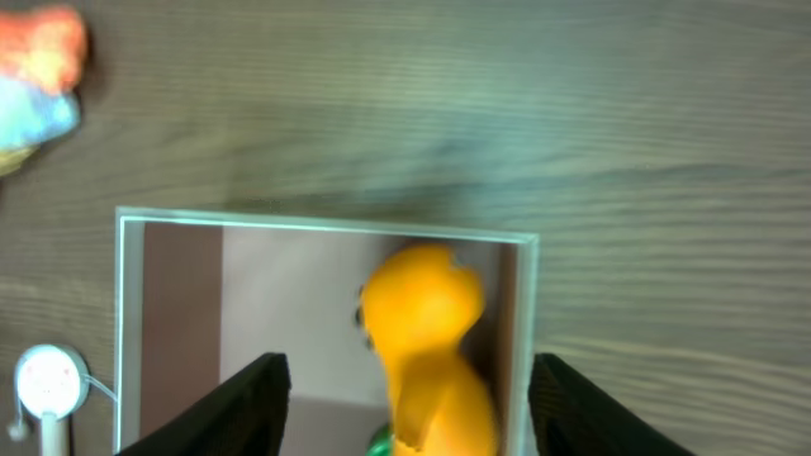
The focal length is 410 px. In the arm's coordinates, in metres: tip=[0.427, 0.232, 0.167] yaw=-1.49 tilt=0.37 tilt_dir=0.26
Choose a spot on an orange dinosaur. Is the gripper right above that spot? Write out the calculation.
Orange dinosaur: pixel (423, 293)
Going straight down, the gripper lands at: (418, 278)
Offset right in the picture ≈ 0.002 m
Offset up in the picture ≈ -0.007 m
Picture right, in the arm's axes = (cos(yaw), sin(yaw)) = (cos(-1.49), sin(-1.49)) = (0.081, -0.997)
Picture up, in the arm's axes = (-sin(yaw), cos(yaw)) = (0.997, 0.081)
Move = offset right × picture right + offset up × picture up = 0.002 × (0.081, -0.997) + (-0.007) × (0.997, 0.081) = (-0.007, -0.003) m
Goal = tip + move = (0.427, 0.232) + (-0.007, -0.003) = (0.420, 0.229) m
Length of the move = √((-0.007)² + (-0.003)²) = 0.008 m
Lined up (within 0.02 m)? 0.008 < 0.02, so yes
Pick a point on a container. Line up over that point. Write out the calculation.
Container: pixel (237, 283)
Going straight down, the gripper lands at: (418, 278)
Offset right in the picture ≈ -0.127 m
Offset up in the picture ≈ -0.017 m
Picture right, in the arm's axes = (cos(yaw), sin(yaw)) = (cos(-1.49), sin(-1.49)) = (0.081, -0.997)
Picture up, in the arm's axes = (-sin(yaw), cos(yaw)) = (0.997, 0.081)
Move = offset right × picture right + offset up × picture up = -0.127 × (0.081, -0.997) + (-0.017) × (0.997, 0.081) = (-0.027, 0.125) m
Goal = tip + move = (0.427, 0.232) + (-0.027, 0.125) = (0.400, 0.357) m
Length of the move = √((-0.027)² + 0.125²) = 0.128 m
Lined up already (within 0.02 m)? 0.128 ≥ 0.02, so no
